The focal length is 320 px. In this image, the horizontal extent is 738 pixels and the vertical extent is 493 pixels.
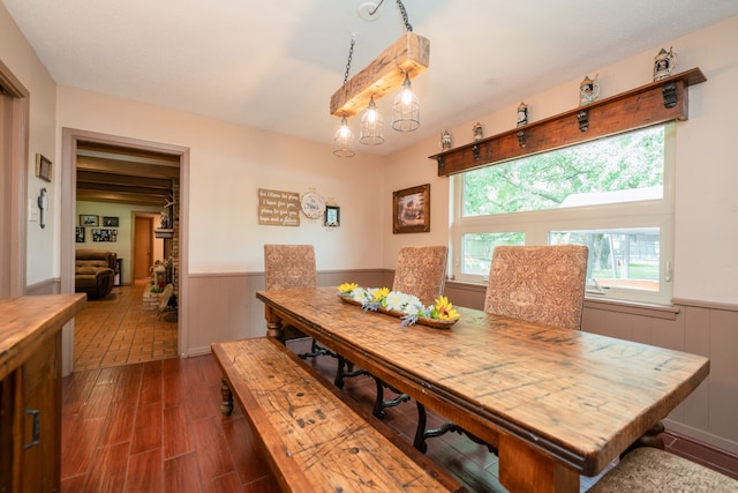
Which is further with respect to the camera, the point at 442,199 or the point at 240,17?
the point at 442,199

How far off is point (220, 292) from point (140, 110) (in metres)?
1.83

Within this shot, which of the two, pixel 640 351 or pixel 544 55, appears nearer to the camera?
pixel 640 351

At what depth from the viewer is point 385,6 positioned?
167 centimetres

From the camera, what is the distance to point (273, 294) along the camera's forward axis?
230 centimetres

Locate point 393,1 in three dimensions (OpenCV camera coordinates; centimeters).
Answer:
(13, -126, 164)

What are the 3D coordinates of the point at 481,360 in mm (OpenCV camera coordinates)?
(341, 346, 960)

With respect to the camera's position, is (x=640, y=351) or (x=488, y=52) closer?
(x=640, y=351)

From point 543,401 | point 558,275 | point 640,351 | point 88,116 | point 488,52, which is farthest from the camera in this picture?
point 88,116

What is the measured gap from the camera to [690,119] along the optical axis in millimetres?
1875

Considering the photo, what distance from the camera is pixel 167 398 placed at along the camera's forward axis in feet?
7.35

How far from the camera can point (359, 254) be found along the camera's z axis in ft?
13.8

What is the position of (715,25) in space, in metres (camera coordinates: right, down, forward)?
(1.96, -1.25, 1.79)

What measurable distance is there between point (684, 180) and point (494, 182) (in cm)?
136

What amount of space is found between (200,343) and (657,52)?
168 inches

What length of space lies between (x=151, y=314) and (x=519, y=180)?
5484mm

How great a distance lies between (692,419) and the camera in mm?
1862

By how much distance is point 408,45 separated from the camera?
130cm

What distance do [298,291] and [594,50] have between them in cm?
260

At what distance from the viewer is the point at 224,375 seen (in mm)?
1737

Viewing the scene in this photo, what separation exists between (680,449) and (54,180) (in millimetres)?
4613

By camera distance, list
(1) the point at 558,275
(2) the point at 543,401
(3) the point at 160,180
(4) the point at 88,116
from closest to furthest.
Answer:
(2) the point at 543,401
(1) the point at 558,275
(4) the point at 88,116
(3) the point at 160,180

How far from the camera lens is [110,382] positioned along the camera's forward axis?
247 cm
